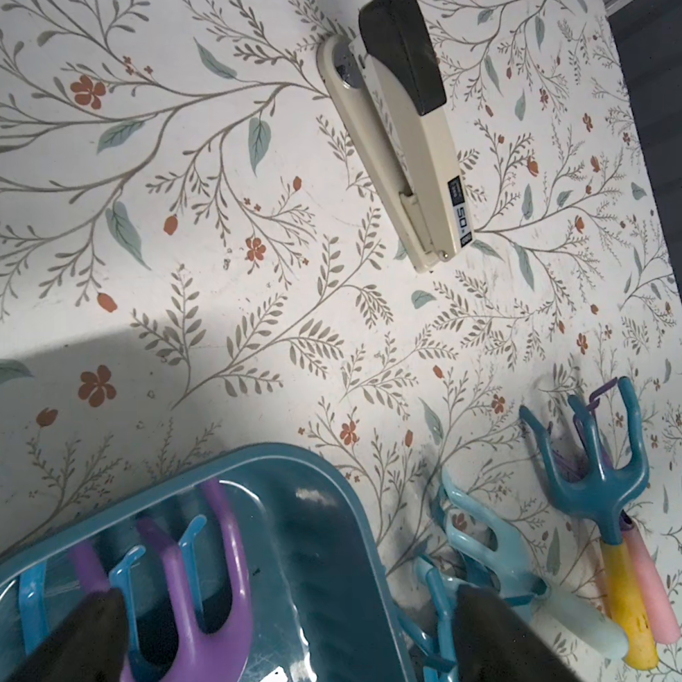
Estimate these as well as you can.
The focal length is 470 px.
(1) Counting pixel columns from the left edge, does the pink handle at [661, 615] come before the middle column?
Solution: No
(2) If the next step is backing off from the pink handle at [661, 615], which way, left or right in the camera image, should the gripper head?
Solution: Left
